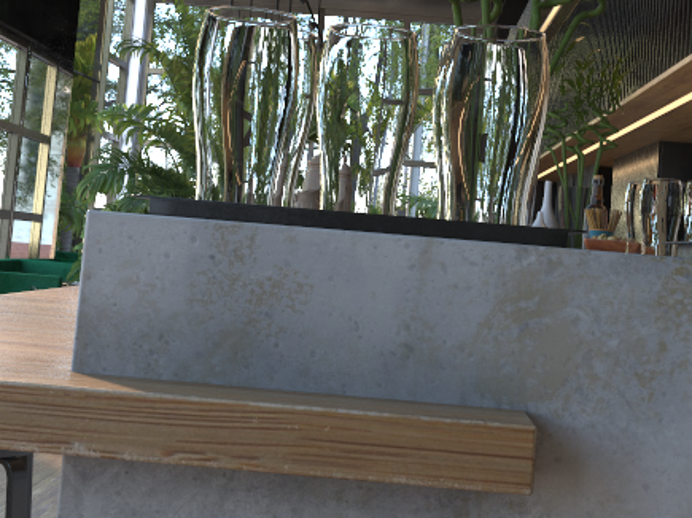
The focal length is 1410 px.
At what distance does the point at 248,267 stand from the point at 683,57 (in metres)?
4.98

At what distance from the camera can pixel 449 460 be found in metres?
1.20

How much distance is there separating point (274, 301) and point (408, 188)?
47.4 feet

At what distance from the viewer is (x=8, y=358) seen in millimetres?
1405

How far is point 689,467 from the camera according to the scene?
1.31 m

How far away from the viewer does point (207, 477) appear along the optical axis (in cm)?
133

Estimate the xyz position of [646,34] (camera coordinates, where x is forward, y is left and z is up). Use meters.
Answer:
(6.99, -1.51, 1.13)

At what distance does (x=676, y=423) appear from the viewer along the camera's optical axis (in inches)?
51.4

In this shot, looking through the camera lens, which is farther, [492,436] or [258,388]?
[258,388]

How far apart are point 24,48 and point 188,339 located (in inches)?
419

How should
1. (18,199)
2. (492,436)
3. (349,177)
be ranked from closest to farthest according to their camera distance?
1. (492,436)
2. (349,177)
3. (18,199)

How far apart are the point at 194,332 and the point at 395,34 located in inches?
14.0

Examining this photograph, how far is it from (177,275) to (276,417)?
0.20 m

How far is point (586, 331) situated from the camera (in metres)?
1.31

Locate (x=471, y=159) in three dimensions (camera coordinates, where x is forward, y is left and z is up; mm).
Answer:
(1345, -120, 95)

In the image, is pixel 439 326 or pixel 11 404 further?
pixel 439 326

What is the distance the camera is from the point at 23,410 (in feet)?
3.98

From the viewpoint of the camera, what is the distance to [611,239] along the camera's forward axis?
4.12 m

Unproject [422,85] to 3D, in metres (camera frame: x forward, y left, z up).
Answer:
(15.72, -0.85, 1.95)

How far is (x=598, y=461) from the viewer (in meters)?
1.31

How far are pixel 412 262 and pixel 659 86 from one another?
544 cm

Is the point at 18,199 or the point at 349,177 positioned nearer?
the point at 349,177

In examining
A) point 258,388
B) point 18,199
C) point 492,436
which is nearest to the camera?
point 492,436
